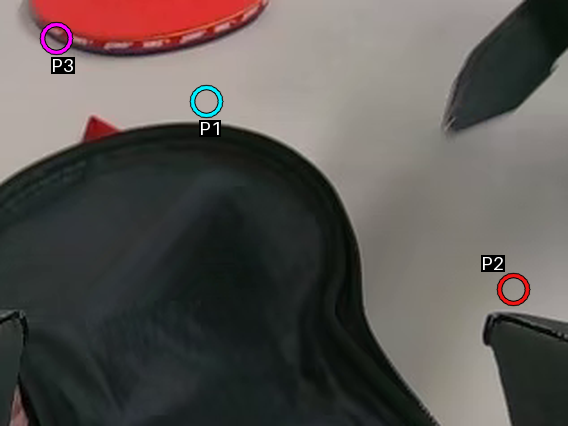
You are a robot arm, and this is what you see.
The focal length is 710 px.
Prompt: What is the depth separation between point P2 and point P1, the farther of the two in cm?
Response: The gap is 9.5 cm.

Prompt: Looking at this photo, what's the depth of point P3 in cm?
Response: I'd say 44.8 cm.

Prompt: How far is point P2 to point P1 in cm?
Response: It's about 19.4 cm.

